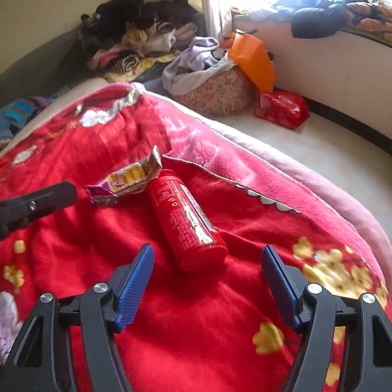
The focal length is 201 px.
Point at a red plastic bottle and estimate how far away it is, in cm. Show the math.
Pixel: (186, 220)
Opposite edges: (162, 230), (203, 212)
Apparent span = √((203 − 162)² + (230 − 212)²) = 45 px
True span ≈ 3.2 cm
Depth = focal length × true span / apparent span = 201 × 3.2 / 45 = 14.3 cm
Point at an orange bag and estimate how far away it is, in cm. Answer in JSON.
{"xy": [253, 60], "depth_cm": 101.5}
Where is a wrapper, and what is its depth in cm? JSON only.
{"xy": [126, 181], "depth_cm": 17.0}
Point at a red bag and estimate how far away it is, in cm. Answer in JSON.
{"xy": [281, 109], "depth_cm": 109.9}
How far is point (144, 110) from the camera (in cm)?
27.1
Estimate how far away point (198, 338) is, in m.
0.096
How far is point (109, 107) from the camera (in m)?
0.379
